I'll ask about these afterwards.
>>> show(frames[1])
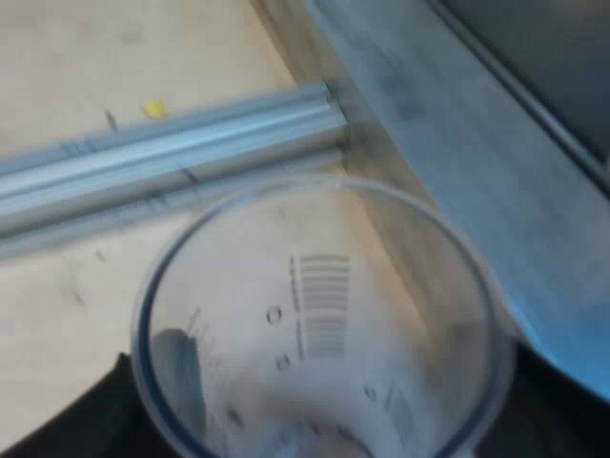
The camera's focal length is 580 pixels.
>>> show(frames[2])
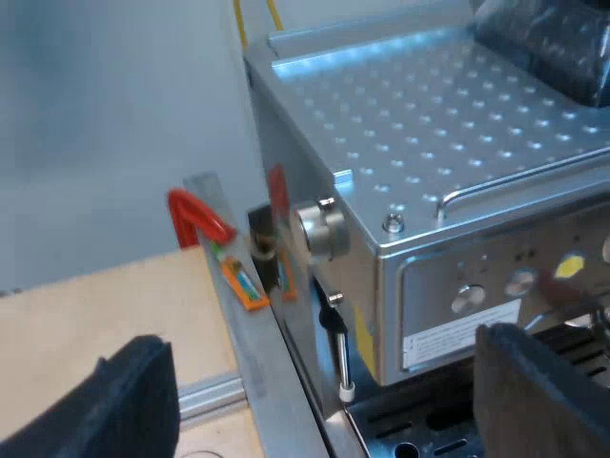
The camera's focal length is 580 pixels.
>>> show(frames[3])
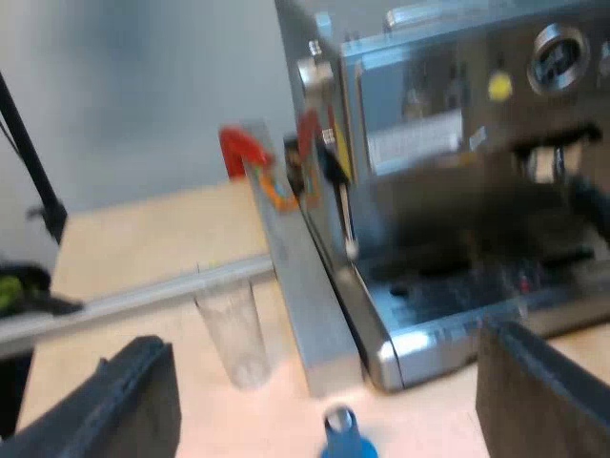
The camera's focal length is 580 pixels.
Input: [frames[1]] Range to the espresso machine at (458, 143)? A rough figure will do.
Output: around 8 in
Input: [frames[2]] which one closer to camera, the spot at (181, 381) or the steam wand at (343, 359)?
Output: the steam wand at (343, 359)
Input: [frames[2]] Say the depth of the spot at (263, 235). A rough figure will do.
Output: around 26 in
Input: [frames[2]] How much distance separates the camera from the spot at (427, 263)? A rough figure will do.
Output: around 11 in
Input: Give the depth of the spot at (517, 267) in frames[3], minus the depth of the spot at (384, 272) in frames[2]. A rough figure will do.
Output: 12 in
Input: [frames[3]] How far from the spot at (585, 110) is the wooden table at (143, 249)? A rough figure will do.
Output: around 22 in
